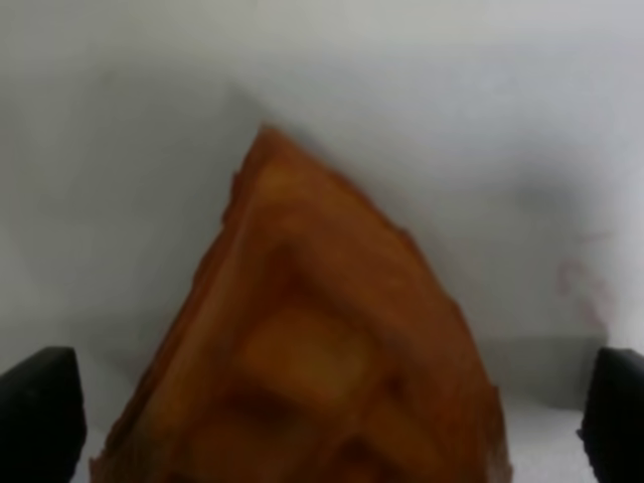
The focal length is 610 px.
- What is the depth value of the waffle at [323, 352]? Tell me briefly.
- About 9.2 cm from the camera.
- Is the spot at pixel [60, 327] further away from the camera than the spot at pixel [187, 361]?
- Yes
- How far are the spot at pixel [60, 327] and the spot at pixel [542, 100] from each other? Tell me briefly.
- Roughly 10.3 cm.
- Identify the one closer to the camera: the spot at pixel [377, 90] or the spot at pixel [18, 327]. Tell me briefly.
- The spot at pixel [377, 90], I think.
- Give me the direct distance from the waffle at [323, 352] to the spot at pixel [187, 361]. Tell me briefly.
- ~2.1 cm
- Estimate how far from the lens the spot at pixel [151, 58] is. Tell me briefly.
- Somewhere near 11.0 cm.
